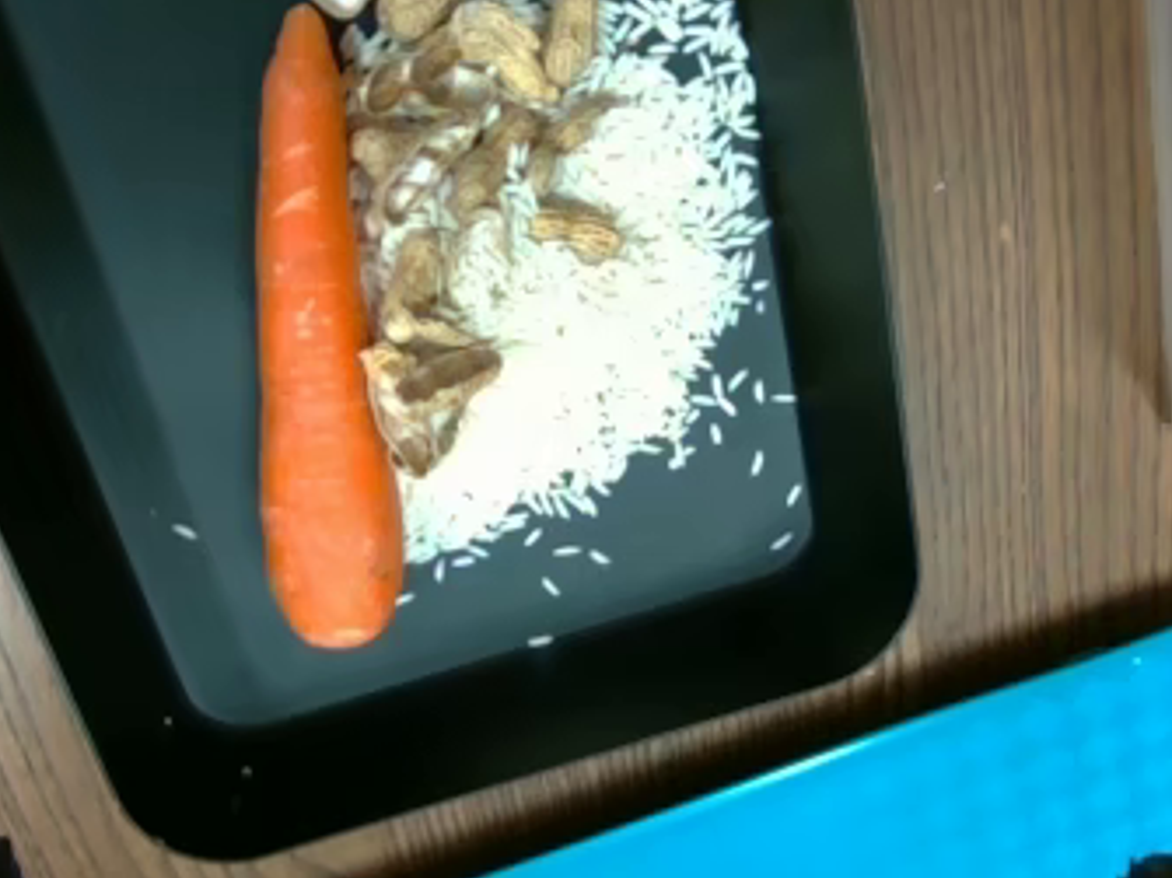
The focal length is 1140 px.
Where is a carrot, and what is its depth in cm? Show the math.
Location: (327, 463)
Opposite edges: (282, 31), (344, 644)
Size in the image = sqrt((344 - 282)^2 + (644 - 31)^2) = 616 px
True size: about 12.9 cm
Distance = focal length * true size / size in the image = 1140 * 12.9 / 616 = 23.9 cm
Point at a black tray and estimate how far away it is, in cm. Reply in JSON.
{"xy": [22, 8], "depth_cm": 22.5}
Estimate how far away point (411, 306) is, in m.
0.237
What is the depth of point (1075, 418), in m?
0.308
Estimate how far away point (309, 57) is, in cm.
22.7
